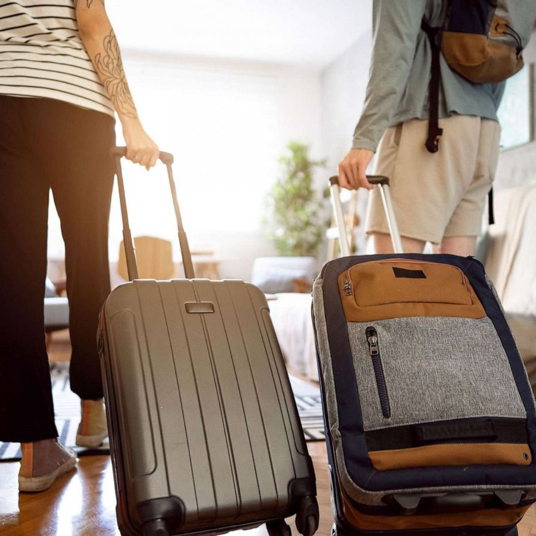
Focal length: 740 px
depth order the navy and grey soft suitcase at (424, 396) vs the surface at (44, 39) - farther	The surface at (44, 39)
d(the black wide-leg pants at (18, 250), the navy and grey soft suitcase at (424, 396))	3.4 ft
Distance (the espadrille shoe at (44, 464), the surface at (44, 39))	3.5 ft
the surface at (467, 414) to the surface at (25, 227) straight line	3.7 ft
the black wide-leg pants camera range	5.9 ft
